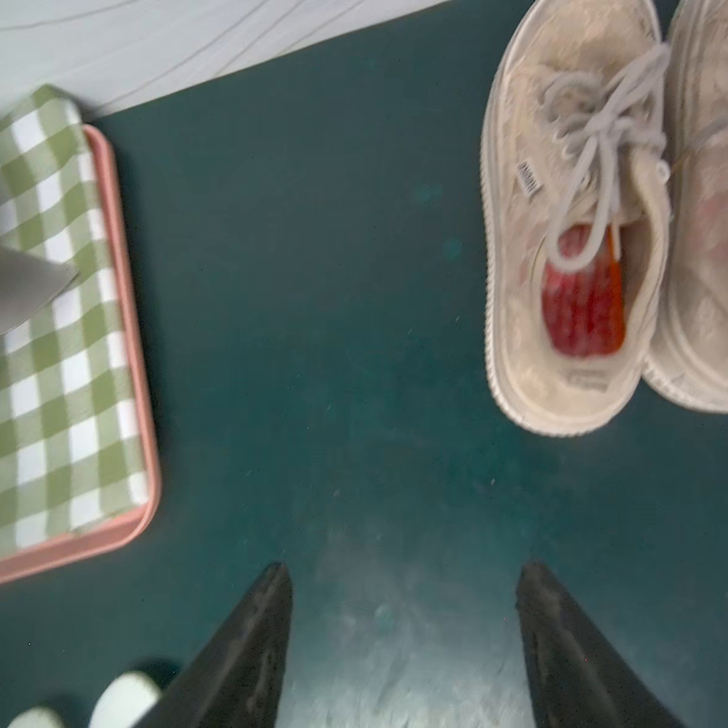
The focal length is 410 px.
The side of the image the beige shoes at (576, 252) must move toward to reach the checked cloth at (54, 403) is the left.
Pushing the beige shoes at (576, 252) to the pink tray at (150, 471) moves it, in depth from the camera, farther
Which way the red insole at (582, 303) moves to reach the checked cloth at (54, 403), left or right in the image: left.
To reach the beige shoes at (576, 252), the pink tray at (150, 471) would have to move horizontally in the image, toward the right.
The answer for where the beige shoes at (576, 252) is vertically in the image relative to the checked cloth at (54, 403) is up.
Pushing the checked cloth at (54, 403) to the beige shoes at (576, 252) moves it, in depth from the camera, closer
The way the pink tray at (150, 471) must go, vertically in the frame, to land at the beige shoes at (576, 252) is up.
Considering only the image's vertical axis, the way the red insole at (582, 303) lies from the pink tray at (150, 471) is up.
